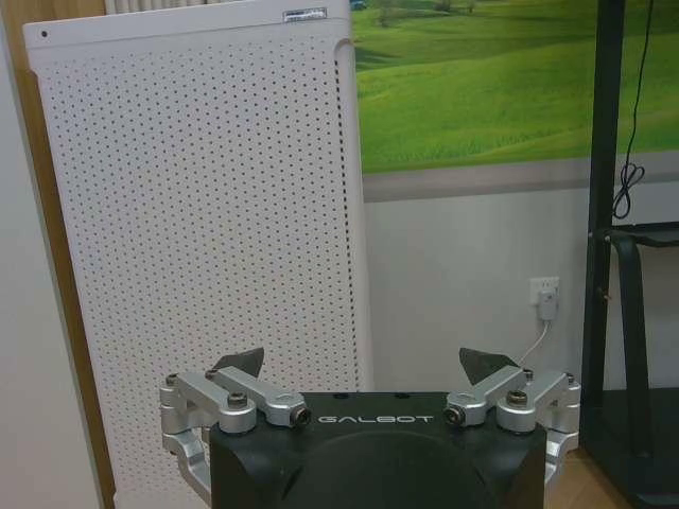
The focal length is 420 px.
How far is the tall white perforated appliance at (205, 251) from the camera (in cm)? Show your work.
Actual span ≈ 54.2 cm
Edges: (74, 265), (362, 236)
Span in the image = sqrt((362 - 74)^2 + (265 - 236)^2) = 289 px
Distance = focal length * actual span / span in the image = 420 * 54.2 / 289 = 78.8 cm
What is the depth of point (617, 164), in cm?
114.8
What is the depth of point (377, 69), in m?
1.15
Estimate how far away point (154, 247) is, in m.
0.76
